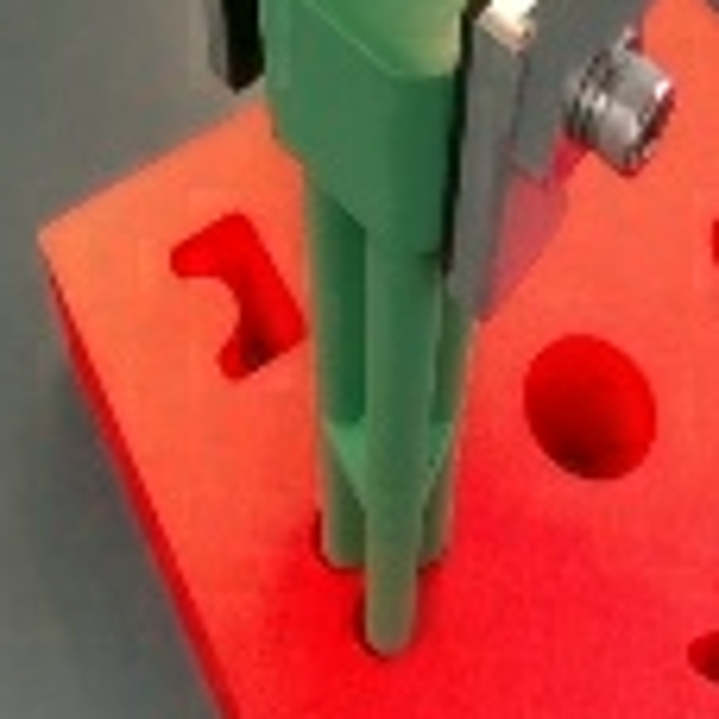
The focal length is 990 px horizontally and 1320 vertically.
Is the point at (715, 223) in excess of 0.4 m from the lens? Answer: no
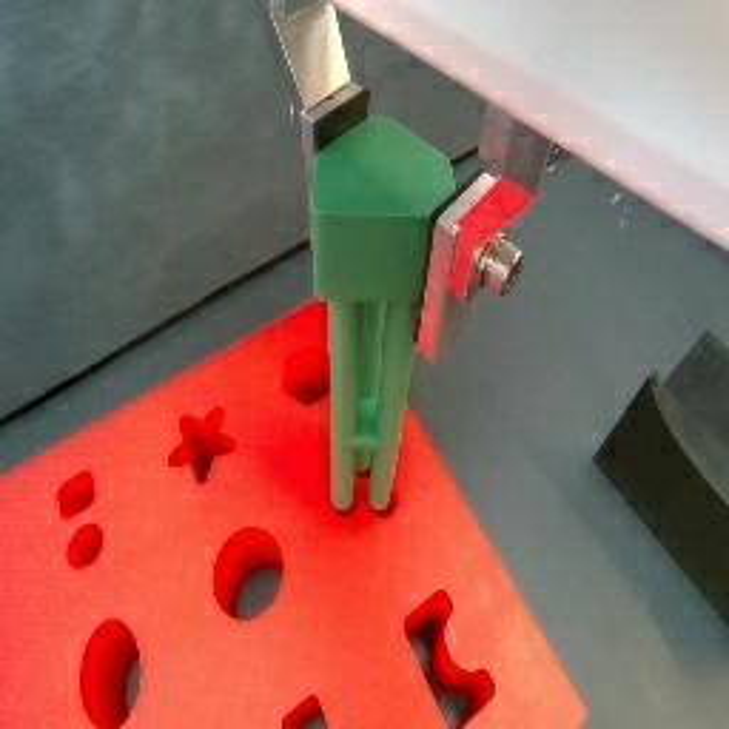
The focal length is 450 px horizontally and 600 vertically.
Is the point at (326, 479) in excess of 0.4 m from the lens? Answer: no
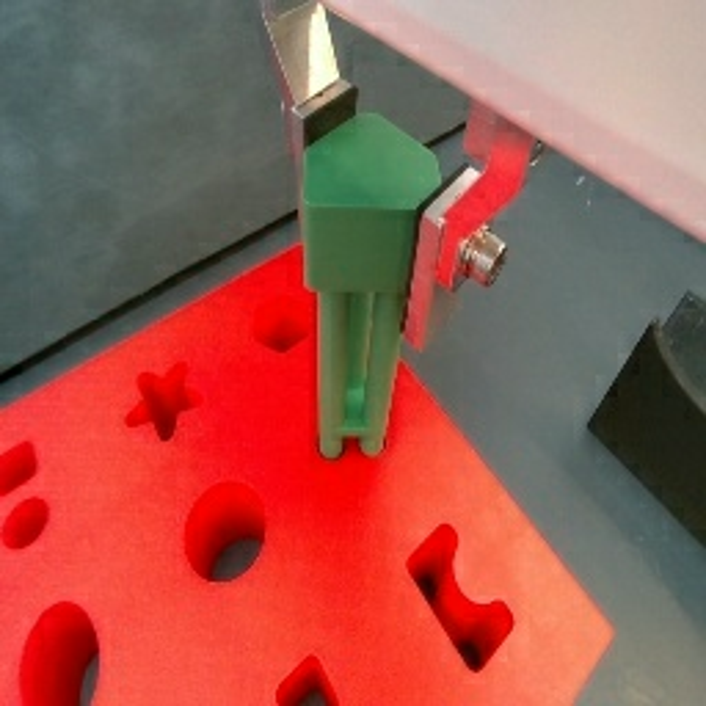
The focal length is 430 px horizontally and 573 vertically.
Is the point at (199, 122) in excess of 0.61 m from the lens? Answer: no
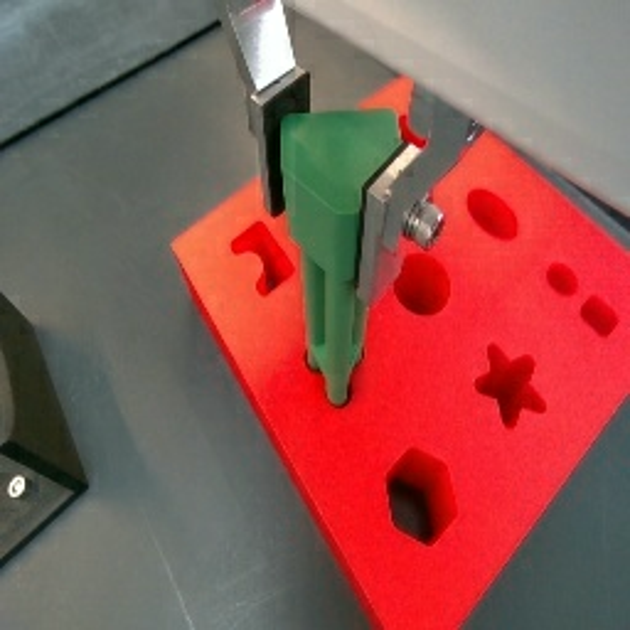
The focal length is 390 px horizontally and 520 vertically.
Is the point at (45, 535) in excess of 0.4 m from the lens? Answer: no
